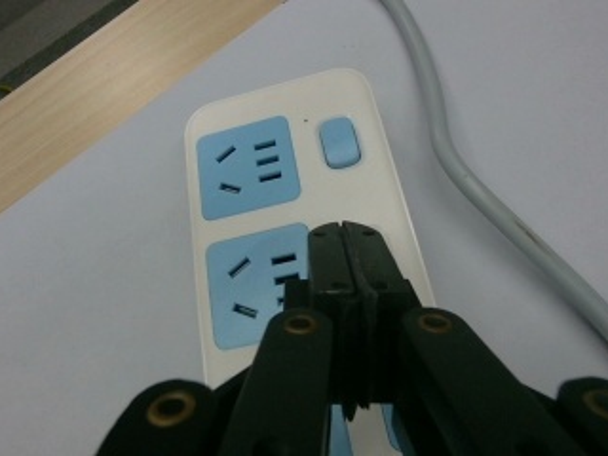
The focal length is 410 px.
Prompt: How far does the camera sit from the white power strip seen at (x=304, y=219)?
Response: 132 mm or so.

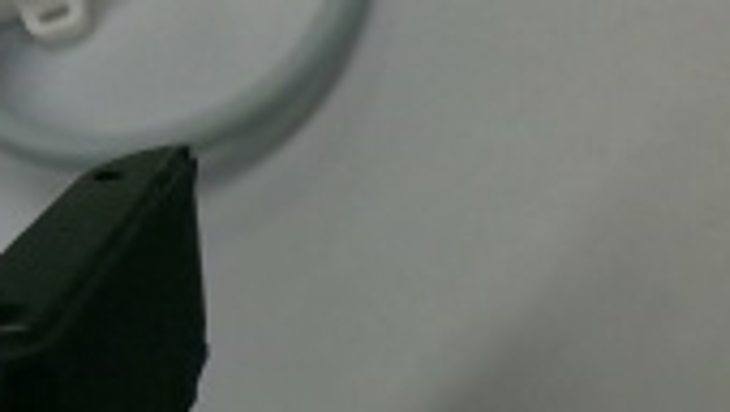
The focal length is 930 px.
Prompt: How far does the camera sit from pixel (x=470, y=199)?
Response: 170 mm or so.

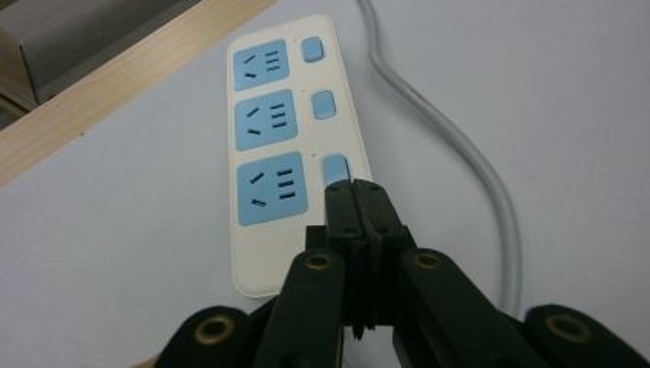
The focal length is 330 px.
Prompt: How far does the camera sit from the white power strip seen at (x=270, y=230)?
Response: 153 mm or so.

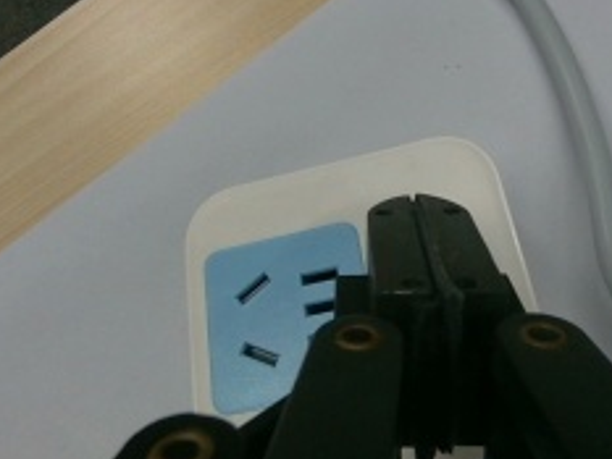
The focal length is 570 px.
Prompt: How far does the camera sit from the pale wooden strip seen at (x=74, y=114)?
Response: 224 mm or so.

